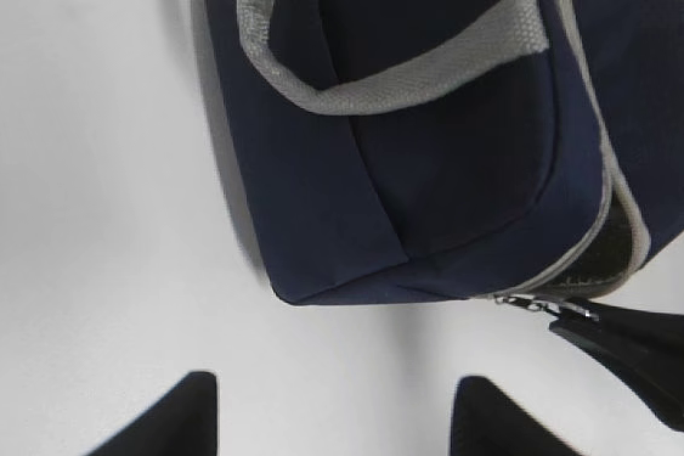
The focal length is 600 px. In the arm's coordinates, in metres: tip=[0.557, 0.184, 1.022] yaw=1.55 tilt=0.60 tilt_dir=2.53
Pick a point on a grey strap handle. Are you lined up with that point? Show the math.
Grey strap handle: at (401, 74)
Where the gripper would land if it went straight down: (180, 371)
Error right in the picture ≈ 0.046 m
Error up in the picture ≈ 0.110 m
Picture right, in the arm's axes = (cos(yaw), sin(yaw)) = (cos(1.55), sin(1.55)) = (0.021, 1.000)
Picture up, in the arm's axes = (-sin(yaw), cos(yaw)) = (-1.000, 0.021)
Move = error right * picture right + error up * picture up = 0.046 * (0.021, 1.000) + 0.110 * (-1.000, 0.021) = (-0.109, 0.048) m
New position = tip + move = (0.557, 0.184) + (-0.109, 0.048) = (0.448, 0.232) m
Distance to move = sqrt((-0.109)^2 + 0.048^2) = 0.119 m
Lined up (within 0.02 m)? 0.119 >= 0.02, so no
